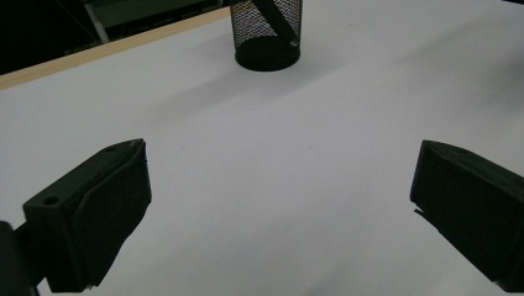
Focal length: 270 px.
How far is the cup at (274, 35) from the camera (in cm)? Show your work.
Actual size ≈ 7.5 cm
Opposite edges: (234, 35), (299, 35)
Apparent size = 299 − 234 = 65 px
Depth = focal length × actual size ÷ apparent size = 270 × 7.5 ÷ 65 = 31.2 cm
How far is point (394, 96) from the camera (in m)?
0.275
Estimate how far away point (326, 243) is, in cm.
17.3
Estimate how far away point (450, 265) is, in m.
0.160
